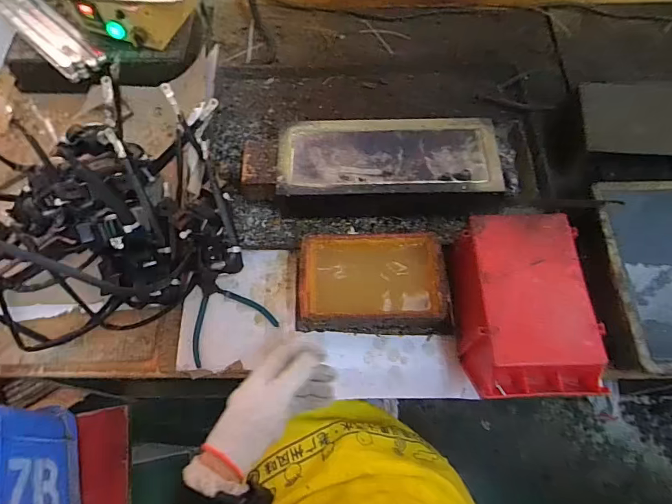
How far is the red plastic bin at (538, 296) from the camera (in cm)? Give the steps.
Opposite edges: (523, 214), (523, 398)
Real span ≈ 24.8 cm
Span in pixels = 398 - 214 = 184 px
Focal length ≈ 420 px
Depth = focal length × real span / span in pixels = 420 × 24.8 / 184 = 56.6 cm
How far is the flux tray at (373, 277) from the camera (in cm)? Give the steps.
Opposite edges: (297, 283), (448, 283)
Real span ≈ 22.3 cm
Span in pixels = 448 - 297 = 151 px
Depth = focal length × real span / span in pixels = 420 × 22.3 / 151 = 62.0 cm
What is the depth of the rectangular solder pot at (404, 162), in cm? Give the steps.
Opposite edges: (276, 169), (502, 165)
Real span ≈ 36.9 cm
Span in pixels = √((502 - 276)² + (169 - 165)²) = 226 px
Depth = focal length × real span / span in pixels = 420 × 36.9 / 226 = 68.6 cm
